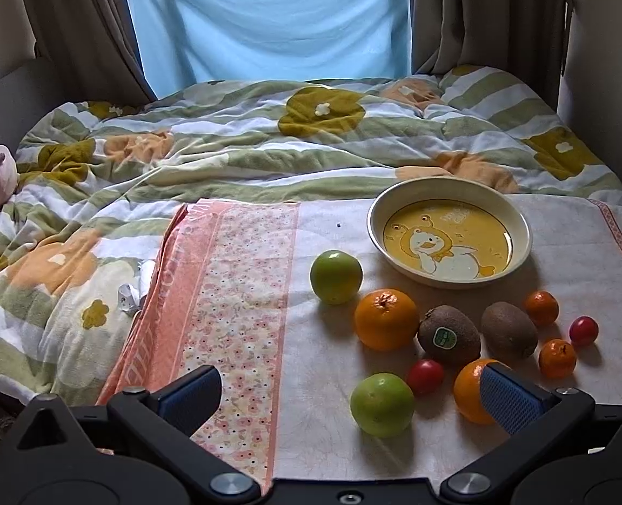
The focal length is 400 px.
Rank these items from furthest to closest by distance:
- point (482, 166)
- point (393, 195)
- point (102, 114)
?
point (102, 114) → point (482, 166) → point (393, 195)

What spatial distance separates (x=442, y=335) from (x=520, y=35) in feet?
4.704

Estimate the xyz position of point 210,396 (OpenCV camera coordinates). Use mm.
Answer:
(-37, 51, 134)

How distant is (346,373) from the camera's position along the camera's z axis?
1.201 ft

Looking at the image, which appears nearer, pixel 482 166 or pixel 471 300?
pixel 471 300

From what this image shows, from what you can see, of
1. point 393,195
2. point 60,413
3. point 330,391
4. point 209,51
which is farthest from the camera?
point 209,51

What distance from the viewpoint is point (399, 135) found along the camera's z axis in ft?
3.248

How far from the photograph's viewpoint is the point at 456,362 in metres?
0.337

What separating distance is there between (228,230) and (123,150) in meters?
0.793

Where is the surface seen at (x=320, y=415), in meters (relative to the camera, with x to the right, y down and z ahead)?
(0.007, 0.144, 0.338)

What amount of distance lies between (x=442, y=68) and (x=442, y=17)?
207 mm

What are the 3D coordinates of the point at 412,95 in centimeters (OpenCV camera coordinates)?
(32.0, -51.8, 122.3)

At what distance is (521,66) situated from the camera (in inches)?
51.57

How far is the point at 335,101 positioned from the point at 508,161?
52.1 centimetres

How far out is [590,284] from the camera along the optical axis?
0.400 m

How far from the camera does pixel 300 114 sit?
1147 mm

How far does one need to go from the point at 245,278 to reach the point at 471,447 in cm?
31.1

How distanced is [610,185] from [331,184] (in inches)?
26.19

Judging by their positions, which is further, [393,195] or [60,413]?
[393,195]

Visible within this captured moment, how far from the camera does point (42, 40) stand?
4.159 ft

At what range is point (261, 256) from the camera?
500 mm

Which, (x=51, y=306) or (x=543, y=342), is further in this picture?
(x=51, y=306)

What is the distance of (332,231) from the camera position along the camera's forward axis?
0.521 meters
